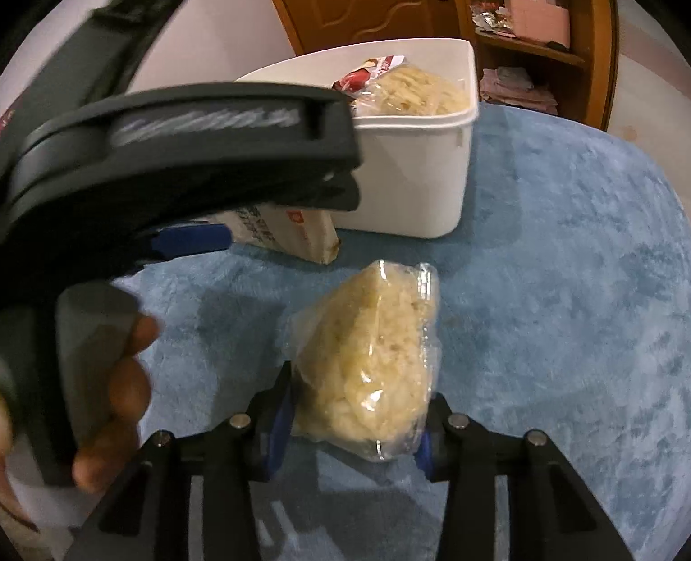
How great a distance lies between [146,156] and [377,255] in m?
0.145

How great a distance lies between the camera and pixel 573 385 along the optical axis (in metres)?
0.096

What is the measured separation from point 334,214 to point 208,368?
13.0 cm

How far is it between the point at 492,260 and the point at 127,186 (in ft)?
0.554

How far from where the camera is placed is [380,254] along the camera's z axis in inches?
6.72

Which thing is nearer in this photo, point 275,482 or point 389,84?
point 275,482

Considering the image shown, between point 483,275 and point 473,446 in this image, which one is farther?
point 483,275

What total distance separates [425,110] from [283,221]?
106mm

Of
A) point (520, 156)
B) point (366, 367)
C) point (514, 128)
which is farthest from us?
point (514, 128)

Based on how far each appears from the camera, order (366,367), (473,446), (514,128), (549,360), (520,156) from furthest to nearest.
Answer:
1. (514,128)
2. (520,156)
3. (549,360)
4. (366,367)
5. (473,446)

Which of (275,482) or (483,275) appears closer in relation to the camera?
(275,482)

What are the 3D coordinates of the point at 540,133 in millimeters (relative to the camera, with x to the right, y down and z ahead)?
(201, -157, 204)

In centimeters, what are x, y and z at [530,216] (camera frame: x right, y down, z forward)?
(12.7, -4.6, 15.6)

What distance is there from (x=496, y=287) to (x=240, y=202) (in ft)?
0.440

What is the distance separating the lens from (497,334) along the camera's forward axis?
12.4 cm

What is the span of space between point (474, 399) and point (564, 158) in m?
0.233

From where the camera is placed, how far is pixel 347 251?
0.587 ft

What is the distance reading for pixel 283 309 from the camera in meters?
0.168

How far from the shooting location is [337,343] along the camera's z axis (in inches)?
3.77

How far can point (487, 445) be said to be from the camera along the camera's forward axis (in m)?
0.060

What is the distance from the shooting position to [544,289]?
0.128m

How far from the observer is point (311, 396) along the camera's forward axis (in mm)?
95

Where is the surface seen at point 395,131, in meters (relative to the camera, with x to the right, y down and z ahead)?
(0.021, -0.063, 0.102)
